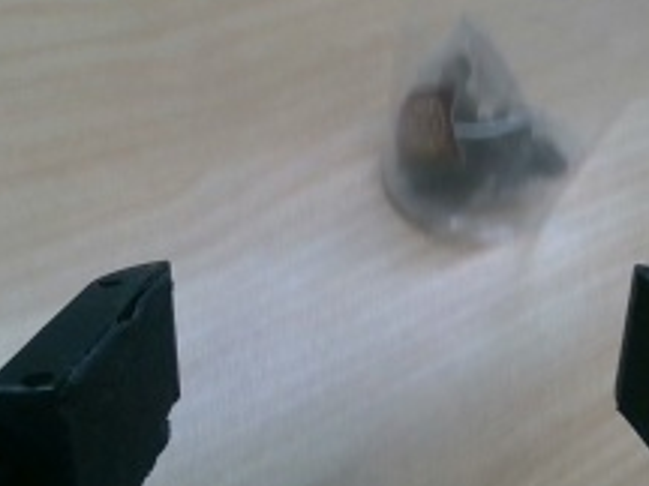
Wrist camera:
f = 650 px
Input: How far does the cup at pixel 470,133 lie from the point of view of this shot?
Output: 0.142 meters or so.
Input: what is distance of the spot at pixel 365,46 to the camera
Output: 0.221 meters from the camera.
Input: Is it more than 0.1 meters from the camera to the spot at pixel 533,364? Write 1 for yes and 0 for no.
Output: 1
